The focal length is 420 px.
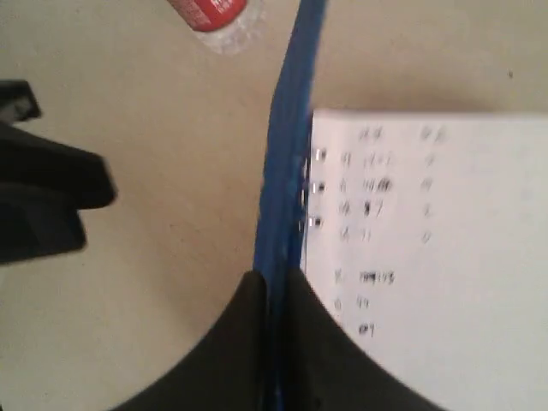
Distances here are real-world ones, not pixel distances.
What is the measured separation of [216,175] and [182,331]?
0.125 metres

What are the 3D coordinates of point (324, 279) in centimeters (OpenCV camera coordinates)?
(3.2, 5.6, 25.8)

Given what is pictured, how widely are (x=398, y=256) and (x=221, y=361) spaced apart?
20.3 cm

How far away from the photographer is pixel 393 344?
245mm

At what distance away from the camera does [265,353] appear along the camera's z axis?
92 mm

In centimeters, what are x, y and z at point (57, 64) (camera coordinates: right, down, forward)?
(-25.0, -14.4, 49.5)

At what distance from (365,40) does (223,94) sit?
12.9 cm

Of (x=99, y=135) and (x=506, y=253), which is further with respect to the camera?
(x=99, y=135)

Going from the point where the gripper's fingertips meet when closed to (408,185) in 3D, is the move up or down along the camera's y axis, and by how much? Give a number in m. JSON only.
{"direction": "up", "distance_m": 0.034}

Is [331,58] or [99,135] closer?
[331,58]

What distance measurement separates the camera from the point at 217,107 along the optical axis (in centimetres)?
37.8

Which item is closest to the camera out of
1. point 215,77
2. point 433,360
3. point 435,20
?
point 433,360

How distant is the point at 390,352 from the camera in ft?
0.800

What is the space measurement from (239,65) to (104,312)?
241mm

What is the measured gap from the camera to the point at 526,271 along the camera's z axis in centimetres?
24.0

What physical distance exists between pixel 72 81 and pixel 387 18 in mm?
342

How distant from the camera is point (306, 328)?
3.23 inches

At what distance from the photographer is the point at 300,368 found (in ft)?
0.233

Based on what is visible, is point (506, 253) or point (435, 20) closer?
point (506, 253)

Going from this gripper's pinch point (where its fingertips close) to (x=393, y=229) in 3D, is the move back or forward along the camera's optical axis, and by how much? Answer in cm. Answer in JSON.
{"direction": "forward", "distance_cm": 14.1}

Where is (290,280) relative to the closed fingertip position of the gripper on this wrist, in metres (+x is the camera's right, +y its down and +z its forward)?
(0.005, -0.009, -0.016)

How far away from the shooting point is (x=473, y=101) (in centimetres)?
28.9

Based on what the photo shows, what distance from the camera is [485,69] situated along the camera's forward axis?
0.294 metres

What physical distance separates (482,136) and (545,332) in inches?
4.64

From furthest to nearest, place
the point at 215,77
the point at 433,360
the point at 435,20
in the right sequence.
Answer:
the point at 215,77
the point at 435,20
the point at 433,360

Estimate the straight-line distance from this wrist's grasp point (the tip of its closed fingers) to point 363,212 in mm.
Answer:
158

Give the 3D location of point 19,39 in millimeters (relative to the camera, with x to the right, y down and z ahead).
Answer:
(-326, -191, 548)
